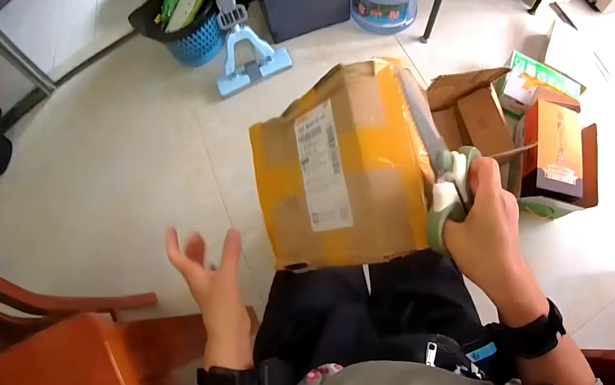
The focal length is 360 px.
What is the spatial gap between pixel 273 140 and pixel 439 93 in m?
0.720

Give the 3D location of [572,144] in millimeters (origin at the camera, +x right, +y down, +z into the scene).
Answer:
(762, -143, 845)

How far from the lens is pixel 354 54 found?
4.255ft

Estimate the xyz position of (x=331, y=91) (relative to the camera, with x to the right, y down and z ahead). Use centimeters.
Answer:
(2.2, -9.9, 35.0)

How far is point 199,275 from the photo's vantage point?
0.365m

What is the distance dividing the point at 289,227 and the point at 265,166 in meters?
0.082

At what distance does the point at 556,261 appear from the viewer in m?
0.981

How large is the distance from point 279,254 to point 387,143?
0.204 meters

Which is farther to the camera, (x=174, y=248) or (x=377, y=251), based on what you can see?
(x=174, y=248)

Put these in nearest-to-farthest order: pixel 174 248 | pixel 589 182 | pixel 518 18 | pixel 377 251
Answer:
pixel 377 251
pixel 174 248
pixel 589 182
pixel 518 18

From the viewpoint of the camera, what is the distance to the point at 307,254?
0.420 metres

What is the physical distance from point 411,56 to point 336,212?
3.546 feet

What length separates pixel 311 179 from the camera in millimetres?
397

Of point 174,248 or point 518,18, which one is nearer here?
point 174,248

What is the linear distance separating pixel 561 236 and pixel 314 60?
1089mm

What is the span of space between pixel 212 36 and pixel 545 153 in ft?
3.863

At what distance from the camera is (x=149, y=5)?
1.176 m

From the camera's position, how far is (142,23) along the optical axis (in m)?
1.124

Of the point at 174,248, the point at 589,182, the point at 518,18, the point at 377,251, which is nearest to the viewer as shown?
the point at 377,251

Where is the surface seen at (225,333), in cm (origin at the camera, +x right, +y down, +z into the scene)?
(-8.8, 14.1, 34.6)

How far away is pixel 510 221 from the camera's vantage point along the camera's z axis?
267 millimetres

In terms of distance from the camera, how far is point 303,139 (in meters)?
0.400
